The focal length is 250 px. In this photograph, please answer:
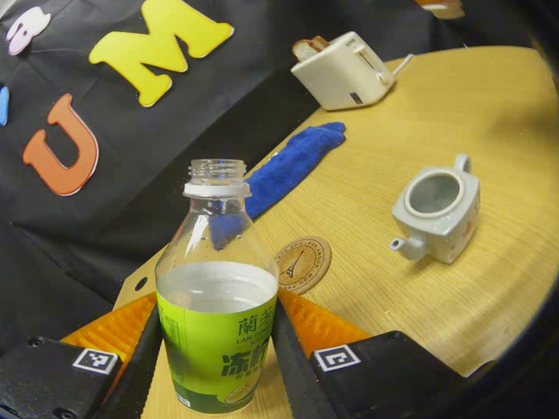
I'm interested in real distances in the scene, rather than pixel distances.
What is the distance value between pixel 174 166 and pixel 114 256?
41.0 centimetres

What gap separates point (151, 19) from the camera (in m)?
0.378

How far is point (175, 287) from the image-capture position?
0.095m

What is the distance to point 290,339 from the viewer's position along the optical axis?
0.307 ft

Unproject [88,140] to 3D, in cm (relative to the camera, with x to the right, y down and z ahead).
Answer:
(-49.7, -20.9, 48.3)

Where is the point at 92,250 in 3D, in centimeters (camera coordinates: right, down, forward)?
(-58.7, 16.9, 61.7)

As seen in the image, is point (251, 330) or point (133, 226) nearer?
point (251, 330)

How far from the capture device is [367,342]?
0.265 ft

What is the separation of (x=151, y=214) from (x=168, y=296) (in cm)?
60.1

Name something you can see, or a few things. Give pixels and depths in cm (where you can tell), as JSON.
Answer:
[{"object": "water bottle", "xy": [217, 288]}, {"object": "wooden table", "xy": [462, 102]}, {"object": "round coaster", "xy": [303, 263]}, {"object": "white teapot", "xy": [437, 209]}, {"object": "blue towel", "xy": [291, 160]}, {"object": "white toaster", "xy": [344, 71], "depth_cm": 39.9}]

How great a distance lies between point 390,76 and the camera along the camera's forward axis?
0.413 meters

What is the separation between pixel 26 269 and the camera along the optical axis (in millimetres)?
439

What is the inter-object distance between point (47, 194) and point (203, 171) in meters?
0.774

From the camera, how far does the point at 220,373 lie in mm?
97

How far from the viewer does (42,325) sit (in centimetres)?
39.7

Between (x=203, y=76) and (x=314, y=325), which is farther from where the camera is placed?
(x=203, y=76)

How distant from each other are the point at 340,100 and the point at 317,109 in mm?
157

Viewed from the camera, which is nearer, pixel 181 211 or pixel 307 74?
pixel 307 74
